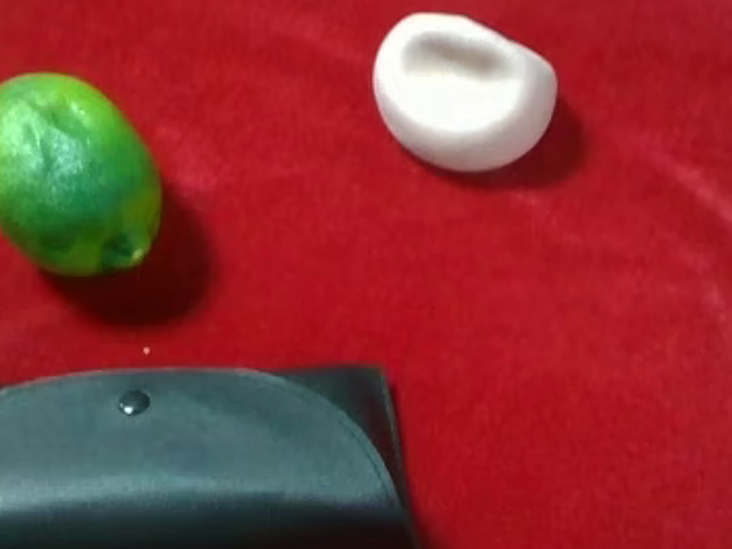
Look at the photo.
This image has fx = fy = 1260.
Need depth of point [90, 34] from the camera. Use meters. Leave out the unit.
=> 0.544
Need depth of point [163, 520] from the camera. Use meters. Leave out the unit.
=> 0.391
Need depth of point [466, 146] from the camera. Use meters. Leave out the unit.
=> 0.478
Need depth of point [570, 342] from the camera. Use meters. Leave out the unit.
=> 0.454
Need depth of point [248, 529] from the camera. Use meters. Leave out the unit.
=> 0.392
Need depth of point [323, 267] from the camera. Use meters. Leave out the unit.
=> 0.475
How far is point [412, 356] from where the picture was taken? Use meters. Leave out the unit.
=> 0.454
Point [248, 529] is how far from point [163, 520]? Use meters. Leave out the unit.
=> 0.026
